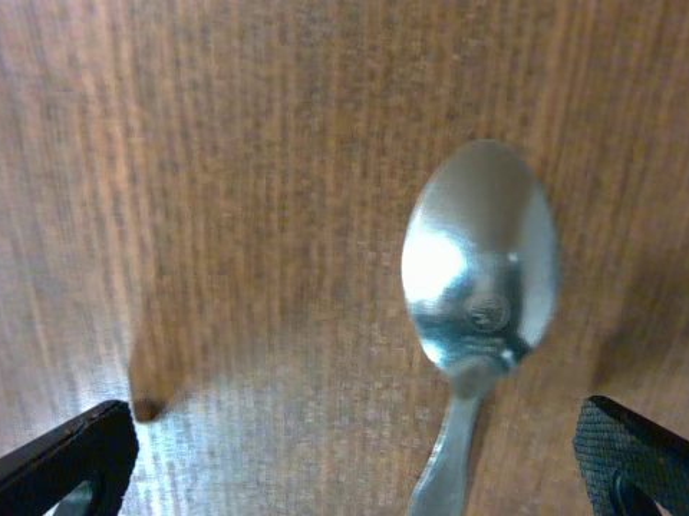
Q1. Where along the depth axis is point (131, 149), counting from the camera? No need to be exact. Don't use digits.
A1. Eight centimetres

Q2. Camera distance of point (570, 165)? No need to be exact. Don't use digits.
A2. Nine centimetres

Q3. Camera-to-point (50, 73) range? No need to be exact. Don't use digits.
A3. Eight centimetres

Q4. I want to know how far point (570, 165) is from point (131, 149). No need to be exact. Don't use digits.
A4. Eight centimetres

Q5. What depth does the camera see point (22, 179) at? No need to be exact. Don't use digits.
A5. Nine centimetres

